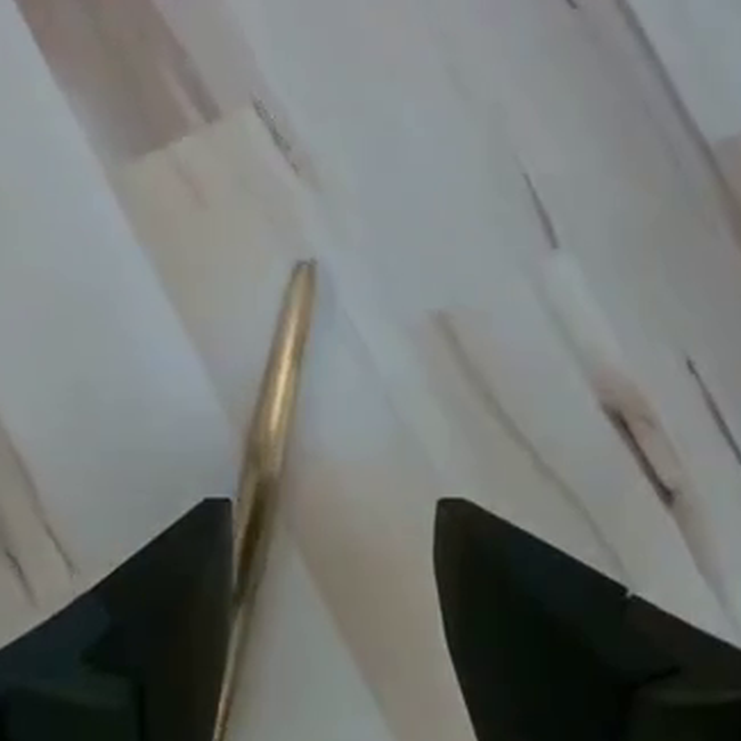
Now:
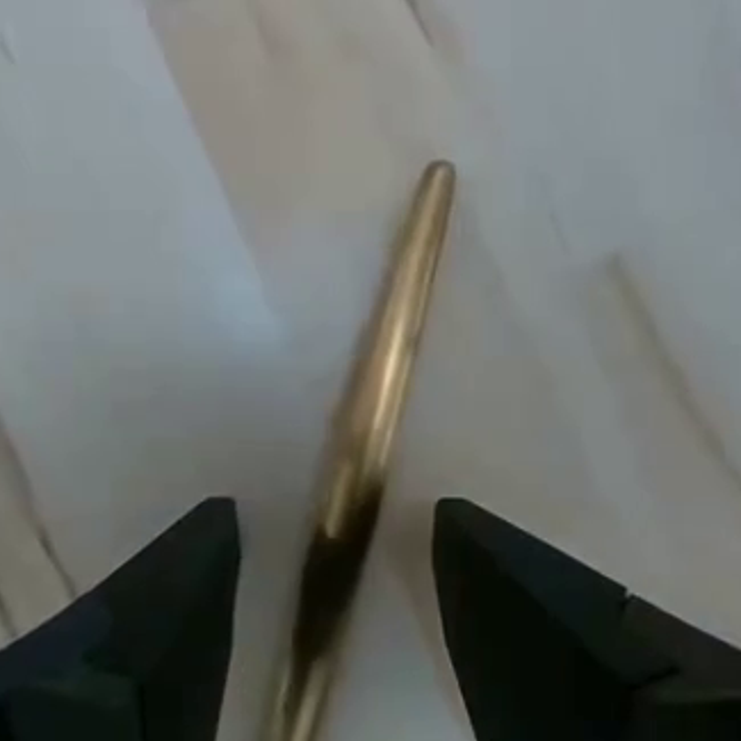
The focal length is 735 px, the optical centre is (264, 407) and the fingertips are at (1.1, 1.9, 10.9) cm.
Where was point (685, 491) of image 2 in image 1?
[502, 476]
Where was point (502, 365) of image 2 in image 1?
[361, 394]
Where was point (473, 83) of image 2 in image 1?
[329, 201]
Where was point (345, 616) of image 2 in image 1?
[260, 583]
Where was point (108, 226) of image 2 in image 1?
[84, 315]
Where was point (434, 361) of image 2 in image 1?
[311, 397]
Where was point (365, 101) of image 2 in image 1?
[257, 218]
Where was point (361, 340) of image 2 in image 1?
[261, 381]
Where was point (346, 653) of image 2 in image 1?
[259, 610]
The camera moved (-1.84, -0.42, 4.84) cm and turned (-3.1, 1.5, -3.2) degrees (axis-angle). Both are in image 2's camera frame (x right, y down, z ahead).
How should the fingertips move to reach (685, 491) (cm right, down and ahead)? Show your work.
In image 1: (502, 476)
Lens distortion: small
Corrected for the turn = (502, 476) rotated by (3.1, -1.5, 3.2) degrees = (477, 448)
Shift in x = 477 − 685 = -208 px
Pixels from centre = 477 − 264 = 213 px
Depth = (focal length × move right − pixels from centre × move ahead) ÷ shift = (735 × (-1.84) − 213 × 4.84) ÷ (-208) = (-1352.4 − 1030.92) ÷ (-208) = -2383.32 ÷ (-208) = 11.5 cm
Right of the camera = (x − centre x) × depth ÷ focal length = (685 − 264) × 11.5 ÷ 735 = 6.6 cm
Down from the camera = (y − centre y) × depth ÷ focal length = (491 − 407) × 11.5 ÷ 735 = 1.3 cm
From the fingertips = (right, down, depth) − fingertips = (6.6, 1.3, 11.5) − (1.1, 1.9, 10.9) = (5.5, -0.6, 0.6) cm
Would the fingertips close on that exact spot? no
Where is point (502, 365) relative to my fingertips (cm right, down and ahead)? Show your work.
In image 1: (361, 394)
Lens distortion: small
Corrected for the turn = (361, 394) rotated by (3.1, -1.5, 3.2) degrees = (343, 359)
Shift in x = 343 − 502 = -159 px
Pixels from centre = 343 − 264 = 79 px
Depth = (focal length × move right − pixels from centre × move ahead) ÷ shift = (735 × (-1.84) − 79 × 4.84) ÷ (-159) = (-1352.4 − 382.36) ÷ (-159) = -1734.76 ÷ (-159) = 10.9 cm
Right of the camera = (x − centre x) × depth ÷ focal length = (502 − 264) × 10.9 ÷ 735 = 3.5 cm
Down from the camera = (y − centre y) × depth ÷ focal length = (365 − 407) × 10.9 ÷ 735 = -0.6 cm
From the fingertips = (right, down, depth) − fingertips = (3.5, -0.6, 10.9) − (1.1, 1.9, 10.9) = (2.4, -2.5, 0.0) cm
Would the fingertips close on that exact spot? no
